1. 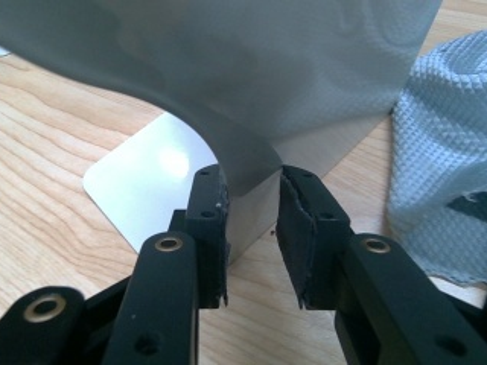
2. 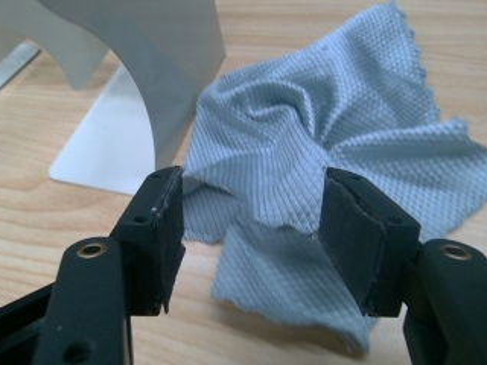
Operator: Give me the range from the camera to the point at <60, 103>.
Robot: Its depth is about 260 mm.
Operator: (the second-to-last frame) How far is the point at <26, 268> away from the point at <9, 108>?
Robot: That's roughly 112 mm.
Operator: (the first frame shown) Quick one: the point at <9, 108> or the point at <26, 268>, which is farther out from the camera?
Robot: The point at <9, 108> is the more distant one.
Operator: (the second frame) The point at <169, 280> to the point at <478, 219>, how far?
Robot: Around 148 mm, point to point.
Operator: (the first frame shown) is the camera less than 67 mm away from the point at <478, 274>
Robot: No.
